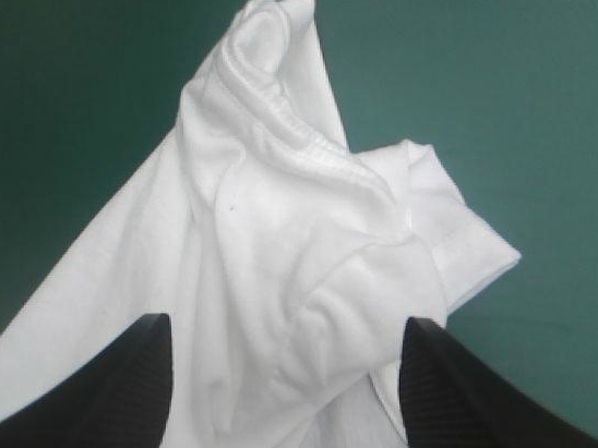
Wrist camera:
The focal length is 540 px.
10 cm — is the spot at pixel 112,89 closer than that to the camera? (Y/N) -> N
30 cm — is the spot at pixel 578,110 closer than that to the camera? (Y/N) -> Y
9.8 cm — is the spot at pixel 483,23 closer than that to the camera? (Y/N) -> N
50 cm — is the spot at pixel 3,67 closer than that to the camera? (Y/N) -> Y
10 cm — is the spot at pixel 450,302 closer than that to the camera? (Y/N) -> N
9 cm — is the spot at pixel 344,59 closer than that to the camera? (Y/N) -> N
